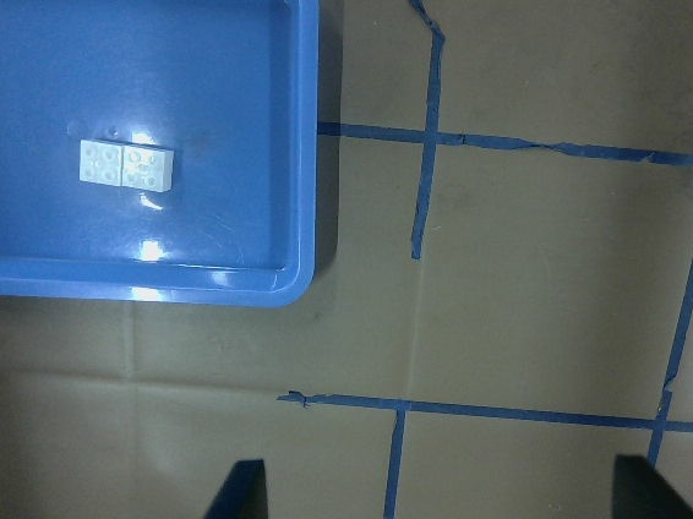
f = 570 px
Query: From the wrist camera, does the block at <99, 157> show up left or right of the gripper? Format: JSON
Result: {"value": "left"}
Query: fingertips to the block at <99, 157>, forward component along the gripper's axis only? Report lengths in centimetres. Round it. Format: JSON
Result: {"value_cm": 30}
